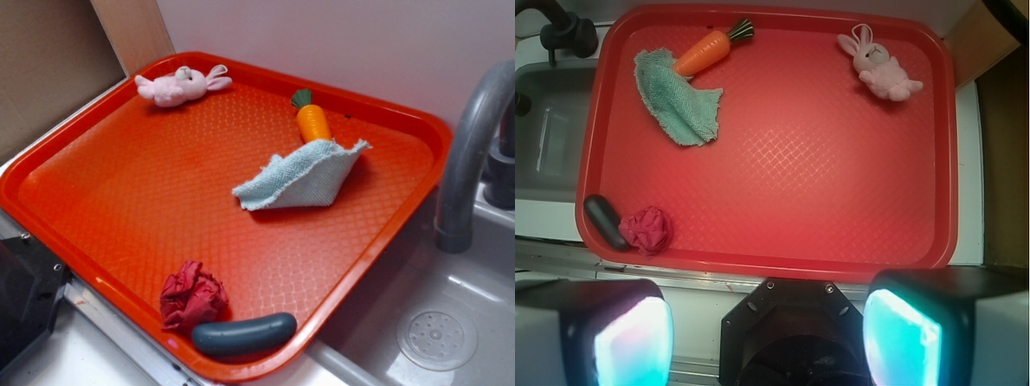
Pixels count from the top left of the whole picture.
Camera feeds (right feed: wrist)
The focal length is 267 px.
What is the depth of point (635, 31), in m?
0.31
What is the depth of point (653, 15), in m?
0.30
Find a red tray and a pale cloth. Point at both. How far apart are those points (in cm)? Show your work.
Red tray: pixel (772, 241), depth ≈ 28.5 cm
Pale cloth: pixel (676, 101), depth ≈ 27.6 cm
Offset across the image ≈ 18.0 cm
Depth offset = 28.5 - 27.6 = 0.9 cm
Total distance = sqrt(offset across the image^2 + depth offset^2) = sqrt(18.0^2 + 0.9^2) = 18.0 cm
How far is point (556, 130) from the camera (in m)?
0.31
